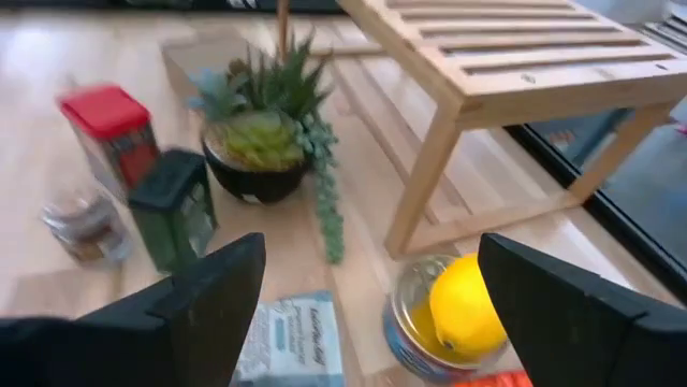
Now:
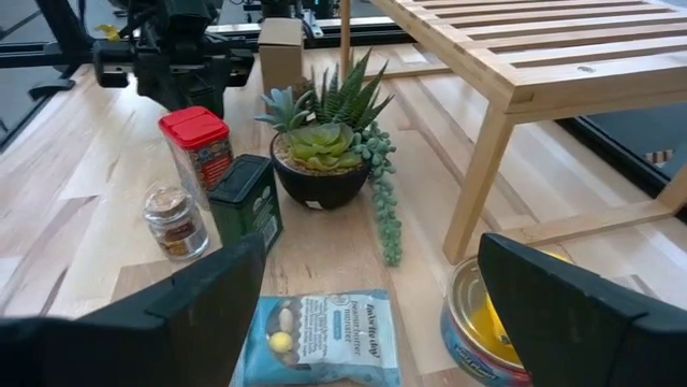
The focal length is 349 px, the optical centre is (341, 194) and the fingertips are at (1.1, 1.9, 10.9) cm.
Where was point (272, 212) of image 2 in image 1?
[205, 211]
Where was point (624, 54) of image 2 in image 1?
[559, 63]
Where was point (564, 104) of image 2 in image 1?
[508, 113]
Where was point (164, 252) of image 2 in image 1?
[74, 259]
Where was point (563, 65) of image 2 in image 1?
[507, 72]
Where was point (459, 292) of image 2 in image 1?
[401, 290]
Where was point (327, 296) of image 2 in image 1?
[269, 303]
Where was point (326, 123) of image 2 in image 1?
[265, 111]
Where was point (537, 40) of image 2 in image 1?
[483, 42]
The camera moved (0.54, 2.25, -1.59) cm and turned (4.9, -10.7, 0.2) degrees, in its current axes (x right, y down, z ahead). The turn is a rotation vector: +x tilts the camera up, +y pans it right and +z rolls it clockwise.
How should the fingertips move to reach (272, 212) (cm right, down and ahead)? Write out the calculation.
Same point in image 1: (205, 211)
Lens distortion: small
With the camera's turn undone = (205, 211) rotated by (-4.9, 10.7, -0.2) degrees = (275, 240)
Shift in y = 240 - 212 = 28 px
Pixels from centre = 240 - 194 = 46 px
Depth = (focal length * move down - pixels from centre * move ahead) / shift = (349 * 2.25 - 46 * (-1.59)) / 28 = (785.25 - (-73.14)) / 28 = 858.39 / 28 = 30.7 cm
Right of the camera = (x - centre x) * depth / focal length = (272 - 341) * 30.7 / 349 = -6.1 cm
Down from the camera = (y - centre y) * depth / focal length = (212 - 194) * 30.7 / 349 = 1.6 cm
From the fingertips = (right, down, depth) - fingertips = (-6.1, 1.6, 30.7) - (1.1, 1.9, 10.9) = (-7.2, -0.3, 19.8) cm
Between the fingers? no
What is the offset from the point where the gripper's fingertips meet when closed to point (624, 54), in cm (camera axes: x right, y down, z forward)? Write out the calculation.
Same point in image 1: (559, 63)
Lens distortion: small
With the camera's turn undone = (559, 63) rotated by (-4.9, 10.7, -0.2) degrees = (653, 78)
Shift in x = 653 - 624 = 29 px
Pixels from centre = 653 - 341 = 312 px
Depth = (focal length * move right - pixels from centre * move ahead) / shift = (349 * 0.54 - 312 * (-1.59)) / 29 = (188.46 - (-496.08)) / 29 = 684.54 / 29 = 23.6 cm
Right of the camera ~ 19.4 cm
Down from the camera ~ -9.6 cm
From the fingertips = (right, down, depth) - fingertips = (19.4, -9.6, 23.6) - (1.1, 1.9, 10.9) = (18.3, -11.5, 12.7) cm
Between the fingers? no
